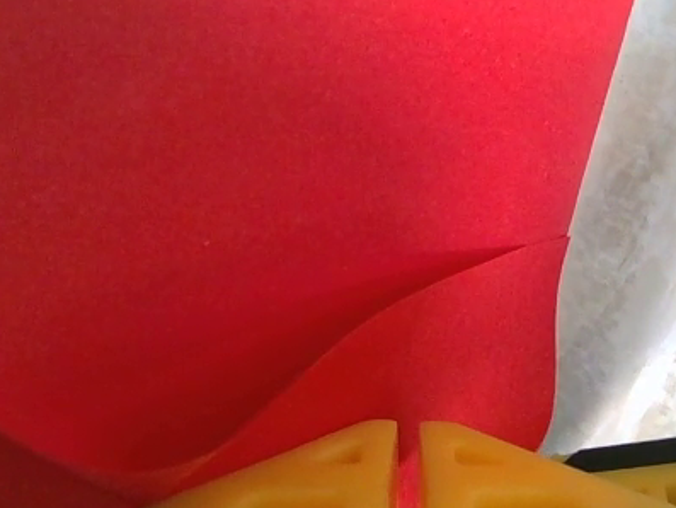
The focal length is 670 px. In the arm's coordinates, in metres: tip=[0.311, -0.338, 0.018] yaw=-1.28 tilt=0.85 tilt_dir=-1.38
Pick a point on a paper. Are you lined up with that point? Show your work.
Paper: pixel (244, 99)
Spot straight below the gripper: (383, 435)
Gap right in the image ≈ -0.015 m
Gap up in the image ≈ 0.055 m
Image right, in the arm's axes = (cos(yaw), sin(yaw)) = (cos(-1.28), sin(-1.28)) = (0.287, -0.958)
Image up, in the arm's axes = (-sin(yaw), cos(yaw)) = (0.958, 0.287)
Move = gap right × image right + gap up × image up = -0.015 × (0.287, -0.958) + 0.055 × (0.958, 0.287) = (0.048, 0.030) m
Target = tip + move = (0.311, -0.338) + (0.048, 0.030) = (0.359, -0.308) m
Distance to move = √(0.048² + 0.030²) = 0.057 m
Lined up (within 0.02 m)? 0.057 ≥ 0.02, so no
